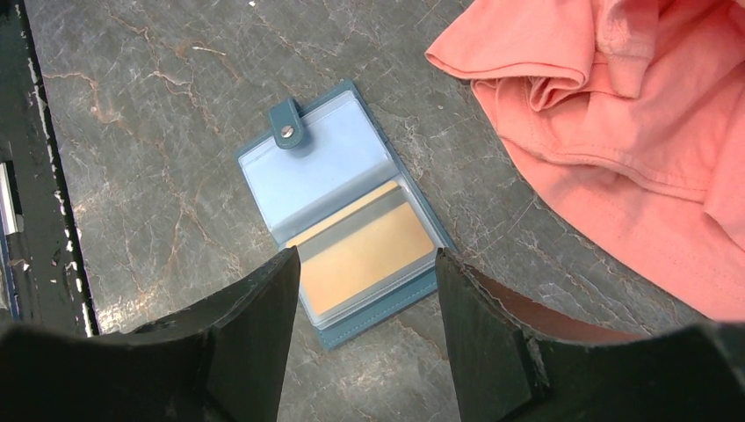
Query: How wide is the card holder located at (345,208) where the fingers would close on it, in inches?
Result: 3.9 in
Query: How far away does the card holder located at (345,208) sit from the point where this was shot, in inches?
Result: 9.9 in
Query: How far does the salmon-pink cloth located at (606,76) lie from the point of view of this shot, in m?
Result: 0.205 m
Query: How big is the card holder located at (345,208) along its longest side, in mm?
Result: 162 mm
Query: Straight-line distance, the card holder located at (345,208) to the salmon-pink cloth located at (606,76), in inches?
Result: 6.6 in
